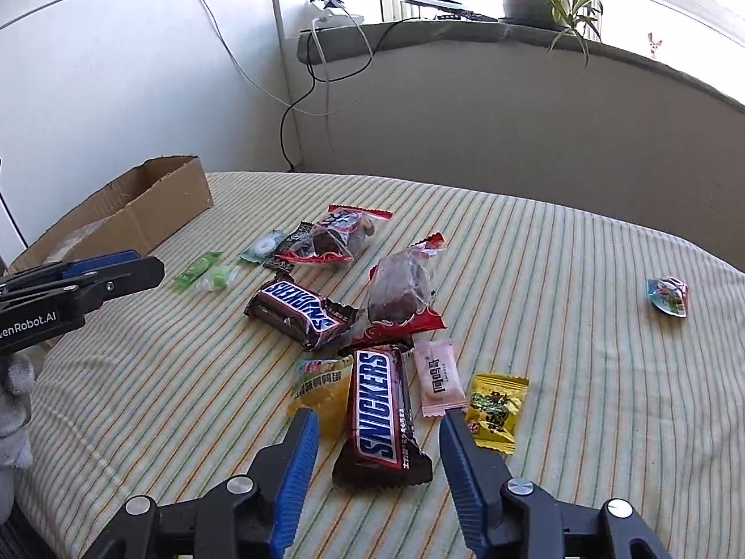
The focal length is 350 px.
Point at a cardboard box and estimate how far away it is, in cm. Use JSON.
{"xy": [157, 196], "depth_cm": 28.4}
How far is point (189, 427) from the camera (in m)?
0.17
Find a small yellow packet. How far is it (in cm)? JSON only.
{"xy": [497, 396], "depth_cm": 15.9}
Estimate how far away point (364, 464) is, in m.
0.14
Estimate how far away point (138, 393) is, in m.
0.18
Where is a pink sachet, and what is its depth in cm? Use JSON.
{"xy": [434, 358], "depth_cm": 18.3}
